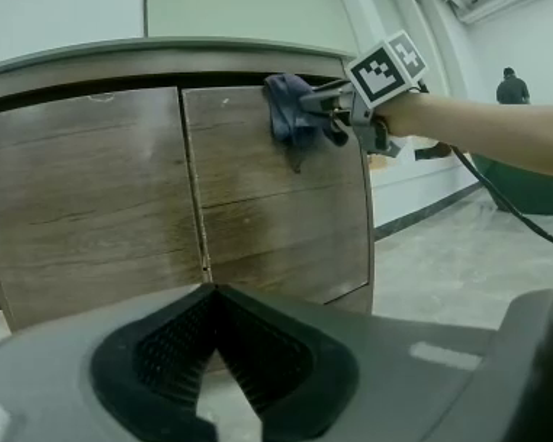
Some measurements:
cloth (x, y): <289, 107>
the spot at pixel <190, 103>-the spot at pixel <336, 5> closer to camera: The spot at pixel <190, 103>.
